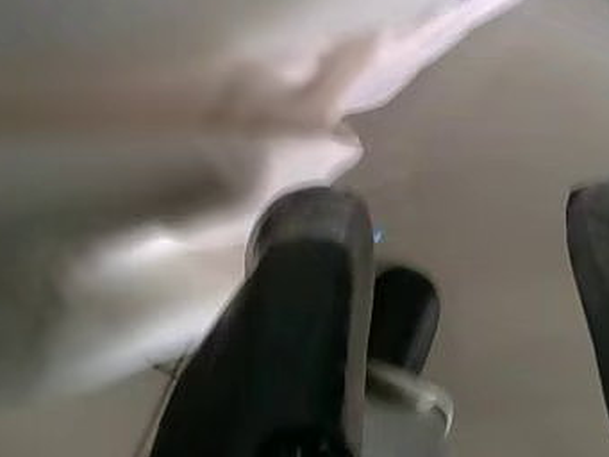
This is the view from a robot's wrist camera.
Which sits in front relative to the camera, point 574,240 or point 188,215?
Point 574,240

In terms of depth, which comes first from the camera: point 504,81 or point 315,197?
Point 315,197

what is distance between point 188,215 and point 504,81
53.5 centimeters

